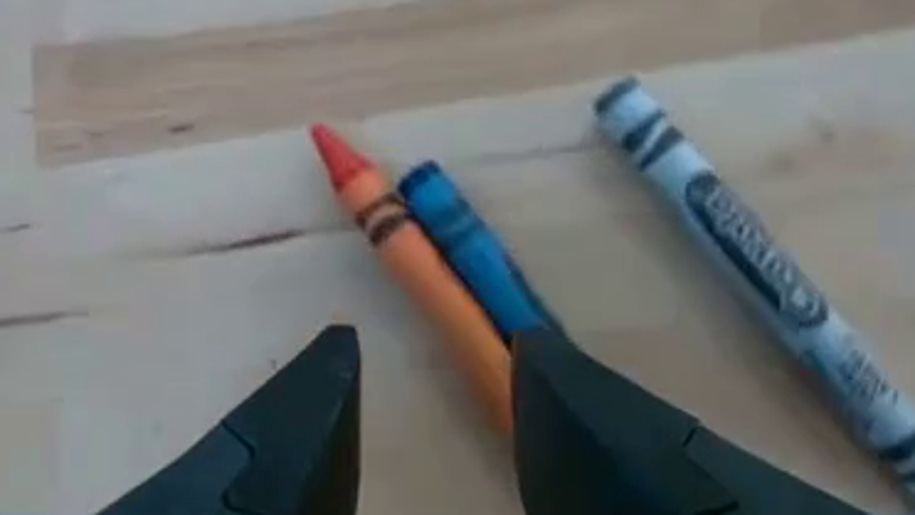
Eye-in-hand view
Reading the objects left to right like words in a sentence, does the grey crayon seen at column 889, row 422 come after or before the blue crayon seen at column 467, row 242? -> After
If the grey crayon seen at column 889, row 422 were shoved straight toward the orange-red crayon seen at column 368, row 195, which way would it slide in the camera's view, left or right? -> Left
